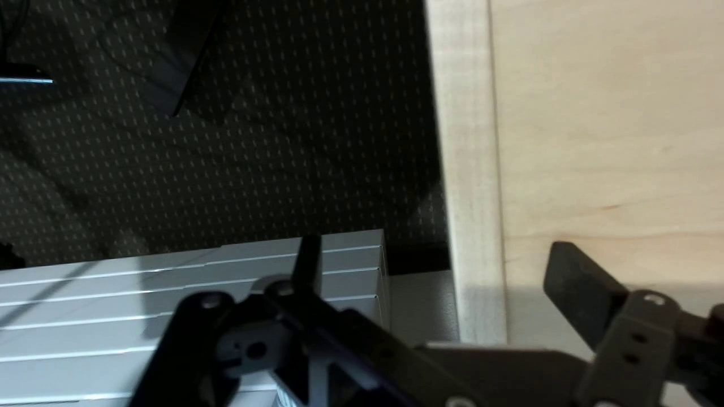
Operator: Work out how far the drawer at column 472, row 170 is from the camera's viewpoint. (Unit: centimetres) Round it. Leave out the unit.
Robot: 15
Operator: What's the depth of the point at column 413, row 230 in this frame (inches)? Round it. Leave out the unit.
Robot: 36
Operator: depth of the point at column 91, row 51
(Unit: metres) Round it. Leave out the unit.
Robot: 0.87
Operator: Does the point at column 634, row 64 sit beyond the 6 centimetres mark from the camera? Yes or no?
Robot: Yes.
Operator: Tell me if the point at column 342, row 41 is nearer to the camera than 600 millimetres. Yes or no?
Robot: No.
